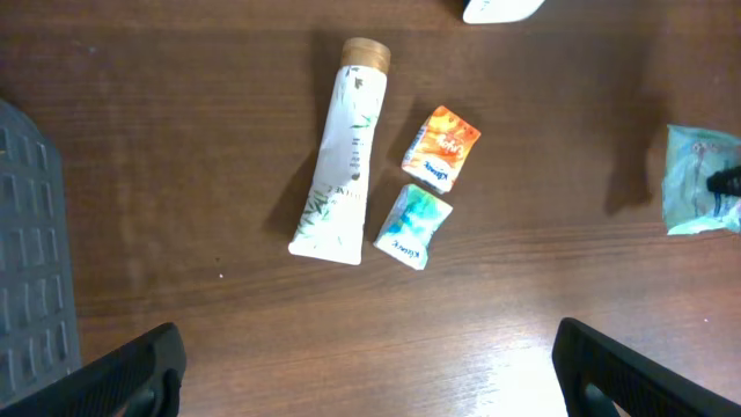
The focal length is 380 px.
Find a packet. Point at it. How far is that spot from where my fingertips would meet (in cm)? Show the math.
Where the fingertips would meet: pixel (367, 342), depth ≈ 9.5 cm
Packet: pixel (420, 212), depth ≈ 36.6 cm
Ahead = object depth - fingertip depth = 36.6 - 9.5 = 27.1 cm
Right of the fingertips ≈ 4.9 cm
Down from the fingertips ≈ -3.1 cm
Straight-line distance = sqrt(ahead^2 + right^2 + down^2) = sqrt(27.1^2 + 4.9^2 + (-3.1)^2) = 27.7 cm
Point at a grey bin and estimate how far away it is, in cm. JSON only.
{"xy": [39, 342], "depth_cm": 26.3}
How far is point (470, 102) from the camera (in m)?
0.423
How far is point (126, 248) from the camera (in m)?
0.341
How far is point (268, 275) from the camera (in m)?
0.367
